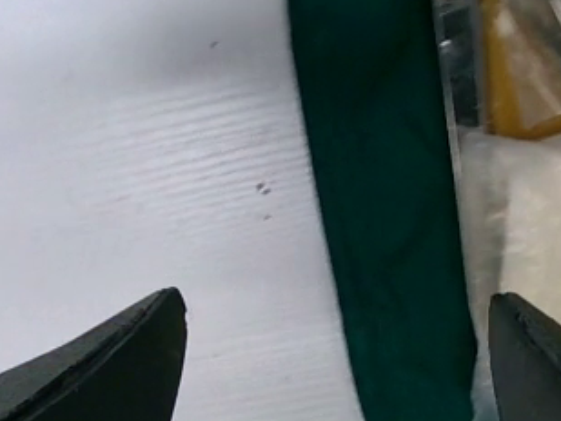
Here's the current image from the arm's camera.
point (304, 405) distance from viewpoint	291 millimetres
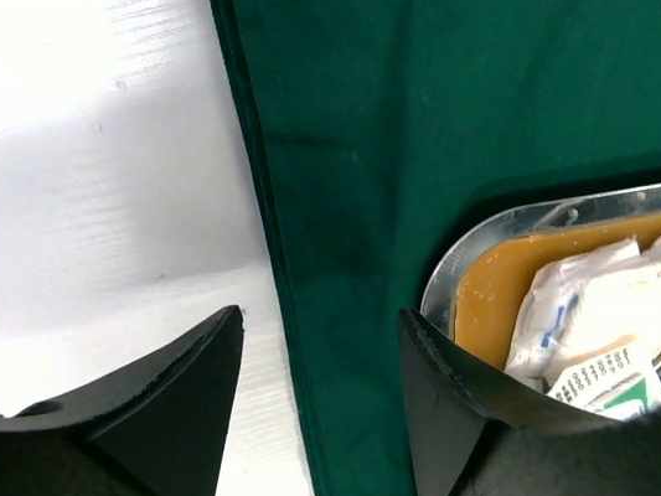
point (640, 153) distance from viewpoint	176 millimetres
